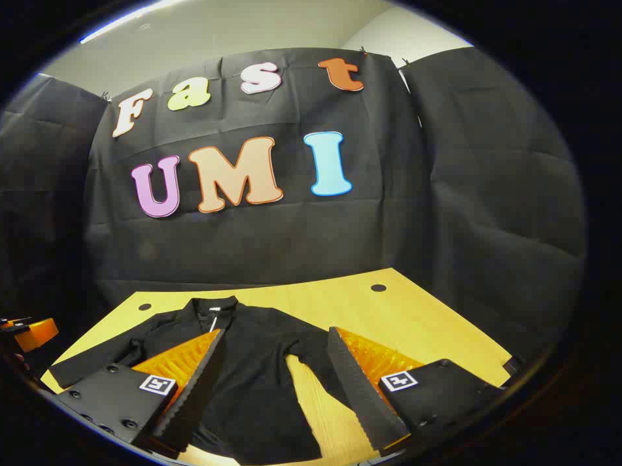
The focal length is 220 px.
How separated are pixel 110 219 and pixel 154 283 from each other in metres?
0.44

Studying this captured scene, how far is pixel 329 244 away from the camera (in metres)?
0.85

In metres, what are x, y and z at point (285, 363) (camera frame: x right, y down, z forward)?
(-0.038, 0.287, 0.349)

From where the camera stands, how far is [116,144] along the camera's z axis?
655 millimetres

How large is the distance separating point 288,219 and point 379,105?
701mm

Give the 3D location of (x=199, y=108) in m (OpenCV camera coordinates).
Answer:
(-0.449, -0.649, 0.713)

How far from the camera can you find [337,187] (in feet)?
2.70

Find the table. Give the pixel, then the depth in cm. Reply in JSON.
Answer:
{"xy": [413, 317], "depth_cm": 47.0}

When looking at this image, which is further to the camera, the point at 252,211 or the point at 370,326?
the point at 252,211

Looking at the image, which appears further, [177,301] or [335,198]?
[335,198]

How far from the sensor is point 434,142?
2.528ft

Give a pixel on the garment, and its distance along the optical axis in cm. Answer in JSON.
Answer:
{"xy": [250, 377], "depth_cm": 29.8}

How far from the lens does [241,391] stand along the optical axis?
258 millimetres

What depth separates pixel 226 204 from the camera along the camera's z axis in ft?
2.62

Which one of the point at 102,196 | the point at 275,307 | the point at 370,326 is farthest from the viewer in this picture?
the point at 102,196

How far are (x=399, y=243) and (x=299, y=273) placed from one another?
449 mm

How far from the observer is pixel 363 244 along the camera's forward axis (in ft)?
2.79

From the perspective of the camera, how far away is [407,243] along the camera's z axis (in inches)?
34.15

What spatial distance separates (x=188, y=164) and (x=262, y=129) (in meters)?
0.34
